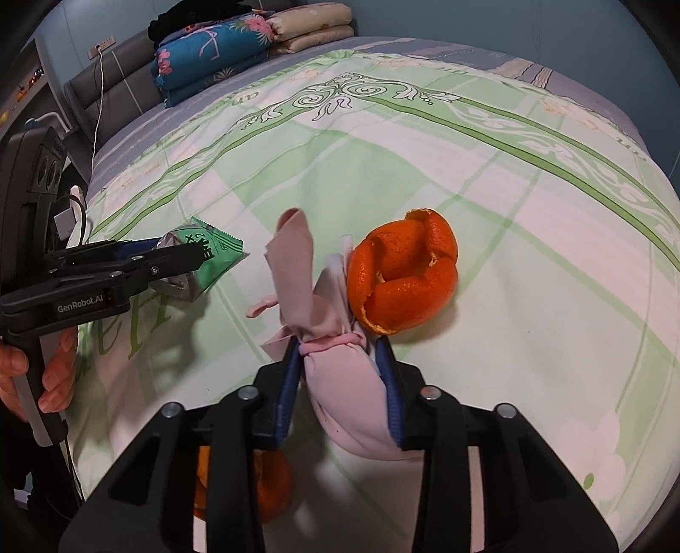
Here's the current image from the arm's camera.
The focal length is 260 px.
[request] Which one is more in the foreground, the point at column 299, row 399 or the point at column 370, row 423? Answer in a sentence.
[reply] It looks like the point at column 370, row 423 is nearer.
[request] what depth is the point at column 273, row 474 at
Tell me briefly.
[reply] Somewhere near 7.8 cm.
[request] Camera-to-point at column 295, row 460 range? Answer in a sentence.
[reply] The camera is 9.6 cm from the point at column 295, row 460.
[request] Could you tell me how far apart the point at column 273, row 474 and the point at column 299, row 399 really are? Tell me briefly.
[reply] Roughly 4.1 cm.
[request] What depth does the camera see the point at column 404, row 86 at? Tell me briefly.
[reply] 30.6 cm.
[request] How far off is the point at column 370, row 423 from the point at column 295, row 460? Answer in a sentence.
[reply] I'd say 4.4 cm.
